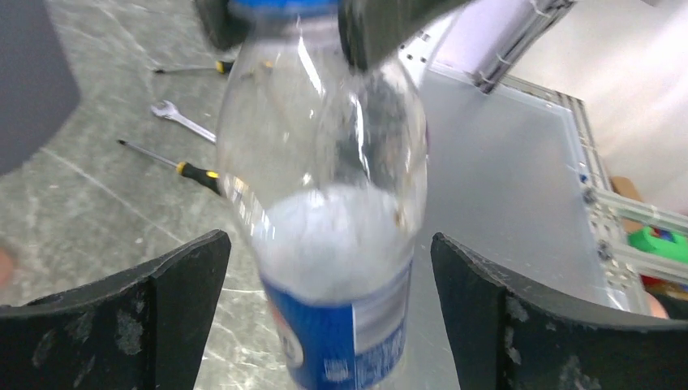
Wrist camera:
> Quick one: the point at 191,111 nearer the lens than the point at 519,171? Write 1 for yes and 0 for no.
1
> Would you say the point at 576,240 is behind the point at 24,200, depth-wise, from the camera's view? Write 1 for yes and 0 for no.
1
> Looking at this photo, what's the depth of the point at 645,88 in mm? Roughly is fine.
927 mm
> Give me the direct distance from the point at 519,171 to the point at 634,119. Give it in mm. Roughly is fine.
631 mm
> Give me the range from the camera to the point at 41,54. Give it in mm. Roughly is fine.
406 mm
